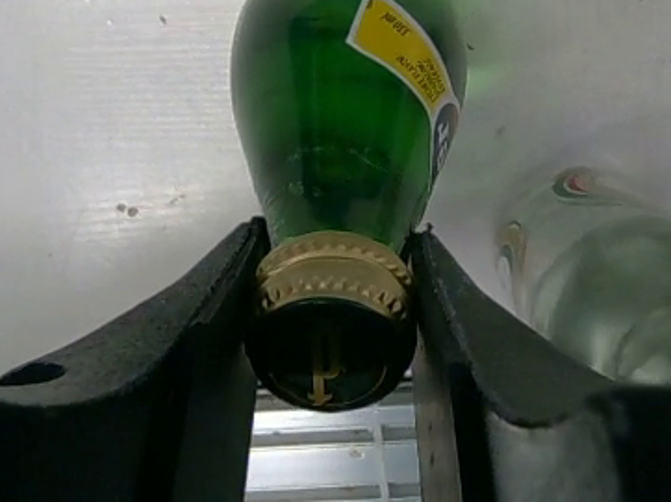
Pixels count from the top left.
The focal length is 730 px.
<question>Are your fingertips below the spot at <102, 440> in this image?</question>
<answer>No.</answer>
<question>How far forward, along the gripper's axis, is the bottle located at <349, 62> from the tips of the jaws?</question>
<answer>38 mm.</answer>
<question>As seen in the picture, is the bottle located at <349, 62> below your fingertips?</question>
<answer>No.</answer>
